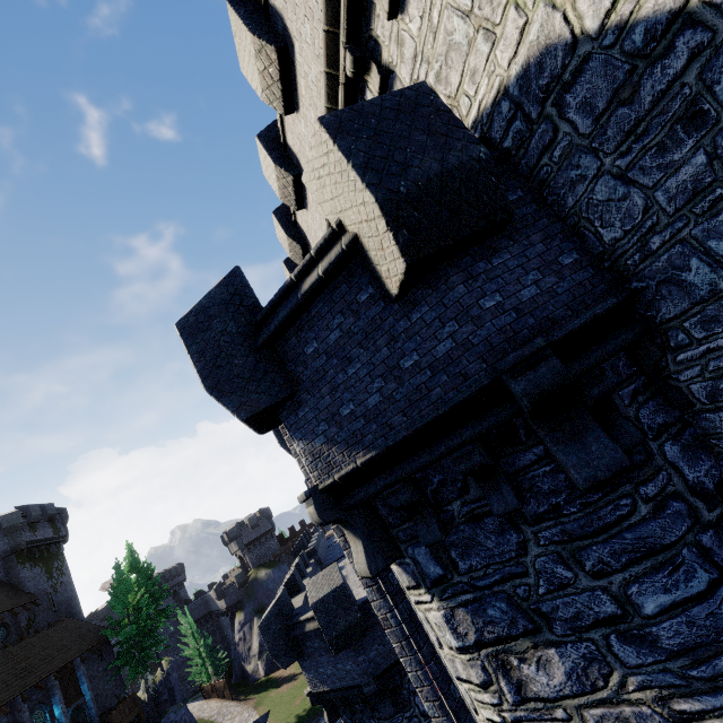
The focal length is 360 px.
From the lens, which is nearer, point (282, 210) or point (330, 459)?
point (330, 459)

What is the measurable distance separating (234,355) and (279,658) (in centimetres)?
1430

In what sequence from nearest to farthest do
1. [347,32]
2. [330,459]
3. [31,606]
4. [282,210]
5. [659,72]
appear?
[659,72] → [330,459] → [347,32] → [282,210] → [31,606]

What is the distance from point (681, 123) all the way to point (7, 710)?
131 feet

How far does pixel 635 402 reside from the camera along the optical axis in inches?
155

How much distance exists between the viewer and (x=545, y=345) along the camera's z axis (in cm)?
330

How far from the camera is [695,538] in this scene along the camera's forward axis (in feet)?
11.5

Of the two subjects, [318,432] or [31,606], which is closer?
[318,432]

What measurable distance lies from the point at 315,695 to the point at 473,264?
1720 centimetres

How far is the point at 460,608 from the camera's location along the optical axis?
4.53 meters

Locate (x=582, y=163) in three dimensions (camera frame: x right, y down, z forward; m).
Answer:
(2.21, -1.98, 3.62)

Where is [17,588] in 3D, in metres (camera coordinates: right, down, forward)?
(-30.93, 20.36, 32.50)

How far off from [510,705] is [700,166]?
5.87m

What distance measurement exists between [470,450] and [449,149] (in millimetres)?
3084

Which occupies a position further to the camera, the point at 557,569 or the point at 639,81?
the point at 557,569

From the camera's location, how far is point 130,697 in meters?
29.0

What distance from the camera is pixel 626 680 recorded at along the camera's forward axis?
3.61m

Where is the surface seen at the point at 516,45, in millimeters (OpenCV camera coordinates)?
(1563, -3176, 3637)

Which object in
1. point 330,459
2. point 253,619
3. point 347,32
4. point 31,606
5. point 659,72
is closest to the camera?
point 659,72

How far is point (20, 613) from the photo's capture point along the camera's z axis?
101 feet

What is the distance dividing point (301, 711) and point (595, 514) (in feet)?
134

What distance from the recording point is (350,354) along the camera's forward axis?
4508 mm

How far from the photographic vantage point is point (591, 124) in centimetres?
338
